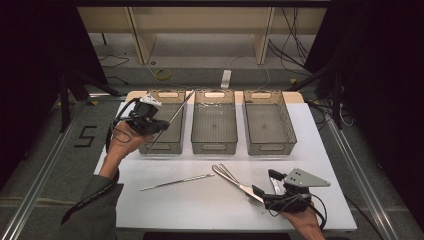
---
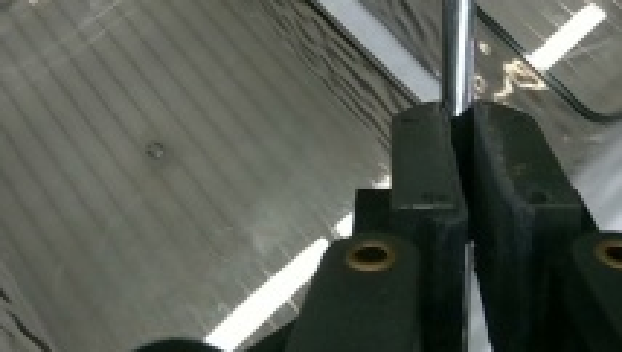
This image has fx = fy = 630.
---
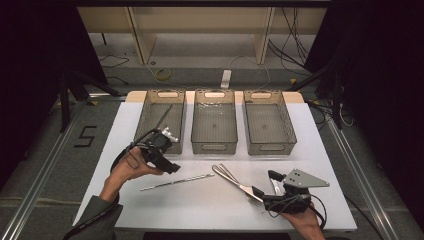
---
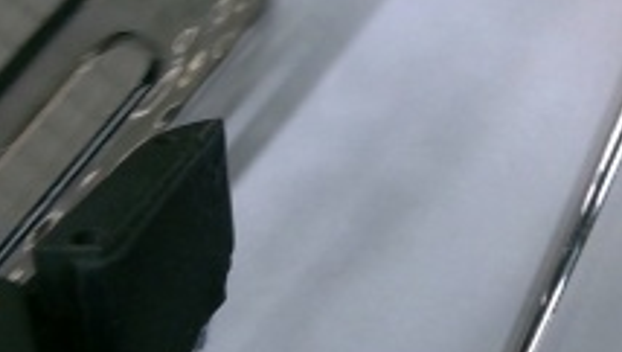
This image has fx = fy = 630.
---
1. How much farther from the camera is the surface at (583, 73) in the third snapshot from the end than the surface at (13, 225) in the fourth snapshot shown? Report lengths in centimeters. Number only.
12.1
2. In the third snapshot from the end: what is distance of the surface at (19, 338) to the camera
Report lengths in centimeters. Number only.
25.0
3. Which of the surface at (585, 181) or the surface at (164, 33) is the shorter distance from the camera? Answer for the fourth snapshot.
surface at (164, 33)
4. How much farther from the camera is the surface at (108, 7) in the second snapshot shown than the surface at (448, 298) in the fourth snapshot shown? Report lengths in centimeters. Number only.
14.7
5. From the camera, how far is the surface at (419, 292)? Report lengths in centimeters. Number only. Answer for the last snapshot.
17.1
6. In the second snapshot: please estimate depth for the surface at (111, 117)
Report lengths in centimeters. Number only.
29.6
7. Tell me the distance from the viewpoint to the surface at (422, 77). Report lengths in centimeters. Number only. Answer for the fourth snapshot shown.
17.2
